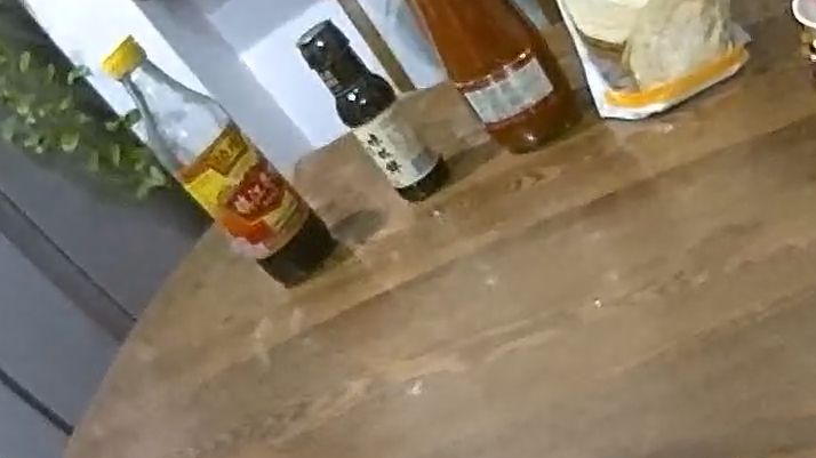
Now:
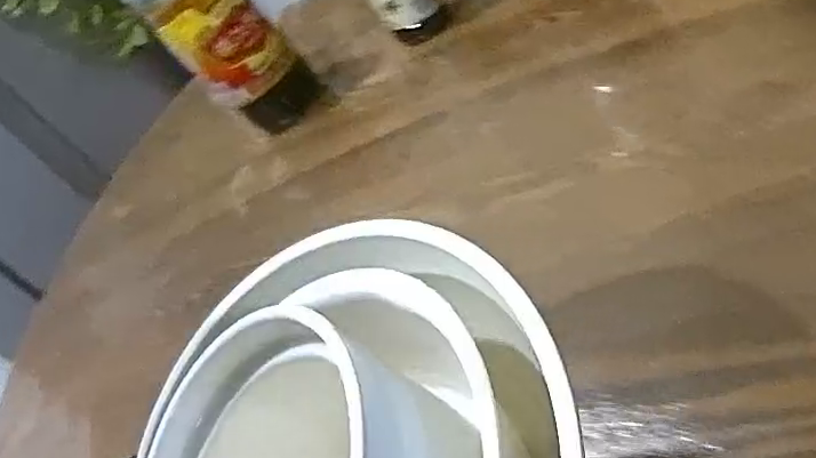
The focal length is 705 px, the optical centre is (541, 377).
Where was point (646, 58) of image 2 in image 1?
[624, 209]
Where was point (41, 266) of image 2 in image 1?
[66, 398]
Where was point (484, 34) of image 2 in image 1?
[478, 191]
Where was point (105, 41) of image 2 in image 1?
[123, 181]
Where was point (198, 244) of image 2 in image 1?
[225, 388]
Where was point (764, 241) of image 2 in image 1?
[725, 374]
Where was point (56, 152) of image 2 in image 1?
[78, 288]
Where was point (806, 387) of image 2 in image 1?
out of view
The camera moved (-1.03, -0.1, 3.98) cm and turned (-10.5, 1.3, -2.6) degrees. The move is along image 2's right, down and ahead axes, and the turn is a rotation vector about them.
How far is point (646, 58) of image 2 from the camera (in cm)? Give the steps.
Same point in image 1: (624, 209)
Lens distortion: too large to triangulate
Depth ≈ 33.6 cm
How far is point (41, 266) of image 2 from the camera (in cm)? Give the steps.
Same point in image 1: (66, 398)
Lens distortion: too large to triangulate
Depth ≈ 127.0 cm
